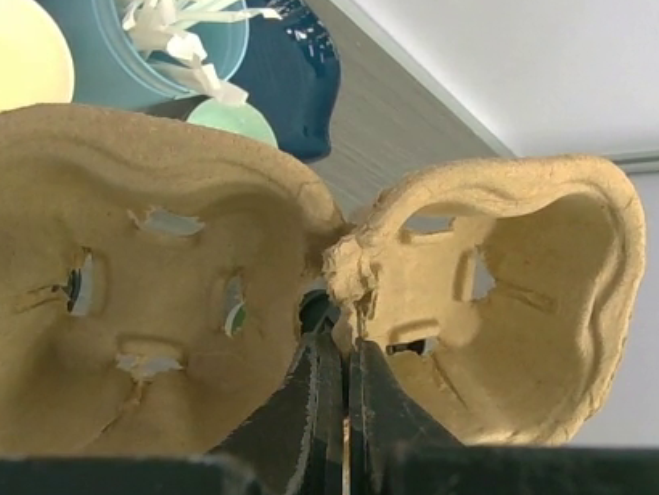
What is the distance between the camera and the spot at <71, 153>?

Relative to the camera, the spot at <71, 153> sits at a depth of 0.152 metres.

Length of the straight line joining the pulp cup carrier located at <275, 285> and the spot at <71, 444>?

The pulp cup carrier located at <275, 285> and the spot at <71, 444> sit about 0.067 metres from each other.

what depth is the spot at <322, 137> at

Looking through the camera, the spot at <322, 137> is about 0.685 metres away.

